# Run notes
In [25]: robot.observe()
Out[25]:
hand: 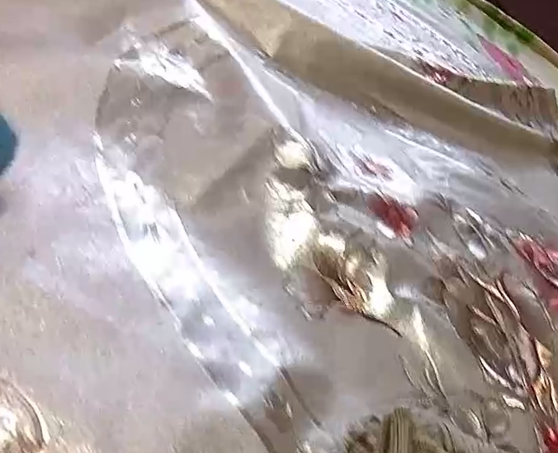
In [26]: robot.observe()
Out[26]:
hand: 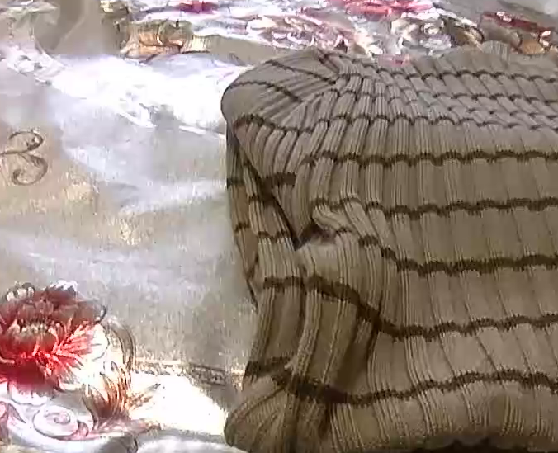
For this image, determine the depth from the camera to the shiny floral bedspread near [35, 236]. 255 mm
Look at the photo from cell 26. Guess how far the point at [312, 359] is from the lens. 159 mm
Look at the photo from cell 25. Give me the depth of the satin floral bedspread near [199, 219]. 248 mm
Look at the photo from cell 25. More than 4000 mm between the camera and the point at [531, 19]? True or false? false
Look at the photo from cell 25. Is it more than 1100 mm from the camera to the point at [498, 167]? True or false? false
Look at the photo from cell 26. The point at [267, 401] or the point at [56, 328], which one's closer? the point at [267, 401]
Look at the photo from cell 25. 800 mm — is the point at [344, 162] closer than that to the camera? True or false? true
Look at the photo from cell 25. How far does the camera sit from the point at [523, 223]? 438 mm
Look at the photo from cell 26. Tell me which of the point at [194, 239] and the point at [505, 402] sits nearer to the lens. the point at [505, 402]
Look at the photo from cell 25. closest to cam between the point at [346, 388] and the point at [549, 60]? the point at [346, 388]
